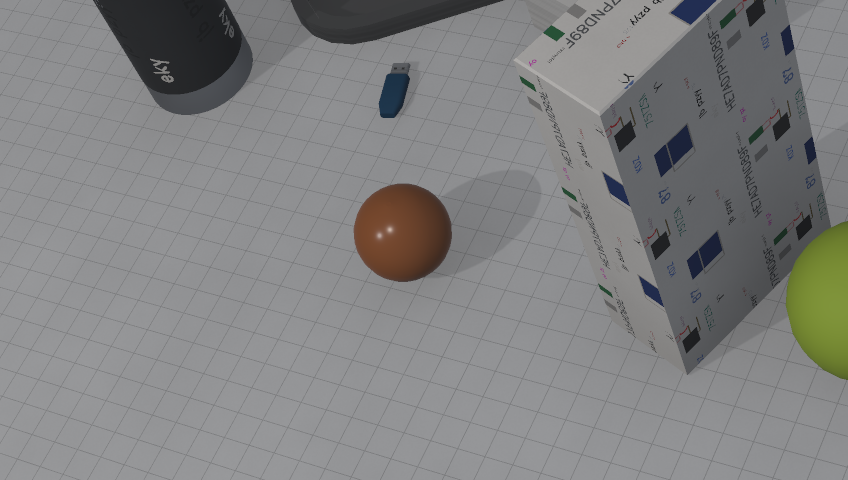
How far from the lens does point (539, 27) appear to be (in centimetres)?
88.3

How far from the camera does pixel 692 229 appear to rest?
711 mm

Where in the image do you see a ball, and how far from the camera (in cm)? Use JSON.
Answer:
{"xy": [402, 232], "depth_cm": 79.6}

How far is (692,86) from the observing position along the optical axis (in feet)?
2.181

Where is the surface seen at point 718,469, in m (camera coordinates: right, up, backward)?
(0.108, -0.084, -0.738)

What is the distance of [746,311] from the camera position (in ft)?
2.524

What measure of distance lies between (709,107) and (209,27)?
0.283m

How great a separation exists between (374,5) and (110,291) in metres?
0.178

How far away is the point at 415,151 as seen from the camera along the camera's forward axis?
0.865m

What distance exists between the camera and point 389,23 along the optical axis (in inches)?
35.49

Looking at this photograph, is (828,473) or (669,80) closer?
(669,80)

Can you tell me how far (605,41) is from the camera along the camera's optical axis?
0.654 m

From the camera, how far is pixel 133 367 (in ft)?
2.758

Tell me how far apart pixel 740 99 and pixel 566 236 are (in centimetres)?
14.5

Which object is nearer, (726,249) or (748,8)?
(748,8)

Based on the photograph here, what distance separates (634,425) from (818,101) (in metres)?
0.162

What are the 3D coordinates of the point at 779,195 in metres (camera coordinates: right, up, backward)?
(0.131, 0.016, -0.741)

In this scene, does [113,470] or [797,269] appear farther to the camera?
[113,470]
